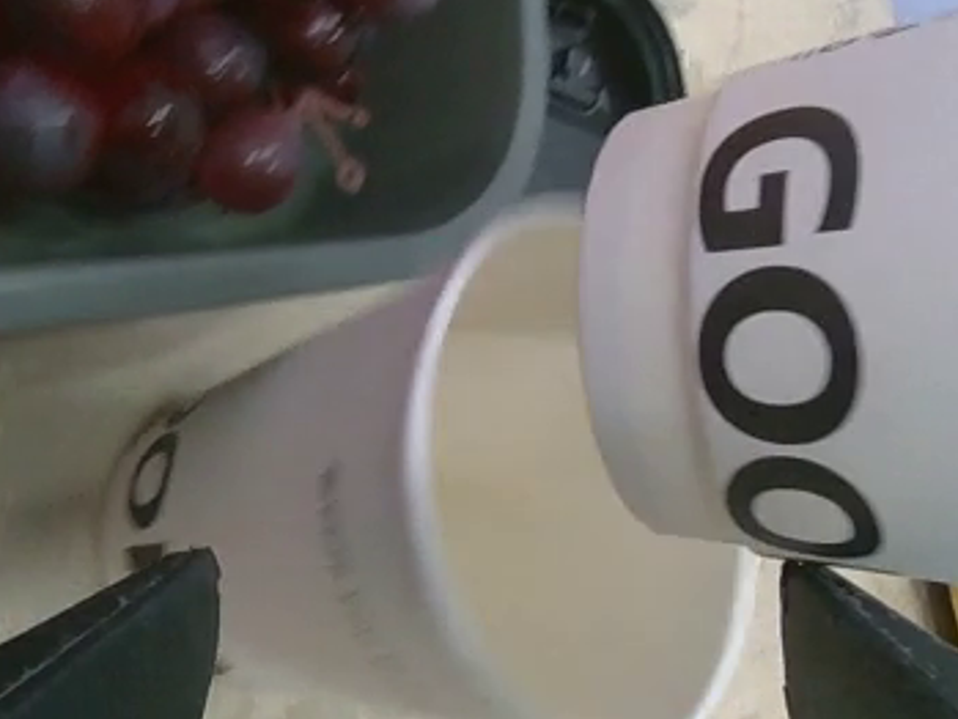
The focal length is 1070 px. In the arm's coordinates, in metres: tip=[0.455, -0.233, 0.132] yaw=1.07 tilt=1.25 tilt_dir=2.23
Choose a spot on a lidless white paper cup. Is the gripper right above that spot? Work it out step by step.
Lidless white paper cup: at (344, 528)
Where the gripper would land: (493, 574)
Error right in the picture ≈ -0.009 m
Error up in the picture ≈ 0.006 m
Picture right, in the arm's axes = (cos(yaw), sin(yaw)) = (cos(1.07), sin(1.07)) = (0.480, 0.877)
Picture up, in the arm's axes = (-sin(yaw), cos(yaw)) = (-0.877, 0.480)
Move = error right × picture right + error up × picture up = -0.009 × (0.480, 0.877) + 0.006 × (-0.877, 0.480) = (-0.010, -0.005) m
New position = tip + move = (0.455, -0.233) + (-0.010, -0.005) = (0.445, -0.238) m
Distance to move = √((-0.010)² + (-0.005)²) = 0.011 m
Lined up (within 0.02 m)? 0.011 < 0.02, so yes
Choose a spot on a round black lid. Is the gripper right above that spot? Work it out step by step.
Round black lid: at (605, 48)
Where the gripper would land: (493, 574)
Error right in the picture ≈ 0.136 m
Error up in the picture ≈ 0.170 m
Picture right, in the arm's axes = (cos(yaw), sin(yaw)) = (cos(1.07), sin(1.07)) = (0.480, 0.877)
Picture up, in the arm's axes = (-sin(yaw), cos(yaw)) = (-0.877, 0.480)
Move = error right × picture right + error up × picture up = 0.136 × (0.480, 0.877) + 0.170 × (-0.877, 0.480) = (-0.084, 0.201) m
New position = tip + move = (0.455, -0.233) + (-0.084, 0.201) = (0.371, -0.032) m
Distance to move = √((-0.084)² + 0.201²) = 0.218 m
Lined up (within 0.02 m)? 0.218 ≥ 0.02, so no
